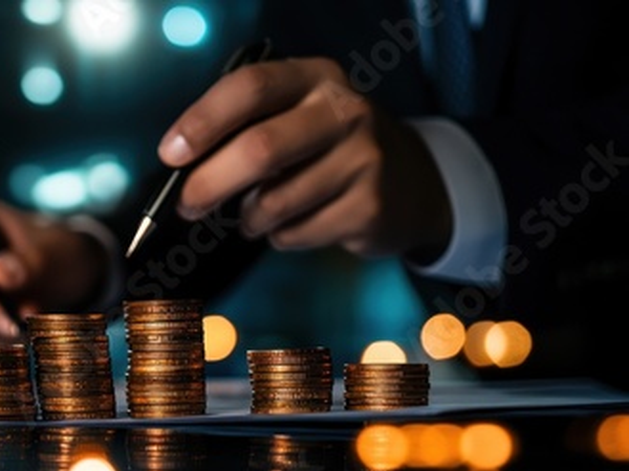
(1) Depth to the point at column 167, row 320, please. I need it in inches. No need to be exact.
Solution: 26
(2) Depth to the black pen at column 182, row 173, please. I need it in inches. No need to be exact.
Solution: 31
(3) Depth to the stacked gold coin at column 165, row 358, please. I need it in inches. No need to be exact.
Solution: 26
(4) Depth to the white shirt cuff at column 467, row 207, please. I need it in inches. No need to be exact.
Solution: 35
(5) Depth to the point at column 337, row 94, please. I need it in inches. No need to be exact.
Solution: 31
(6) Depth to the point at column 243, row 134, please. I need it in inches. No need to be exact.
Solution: 30
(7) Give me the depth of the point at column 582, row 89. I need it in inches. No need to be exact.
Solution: 40
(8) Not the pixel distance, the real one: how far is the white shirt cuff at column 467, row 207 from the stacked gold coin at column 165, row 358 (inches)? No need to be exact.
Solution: 11
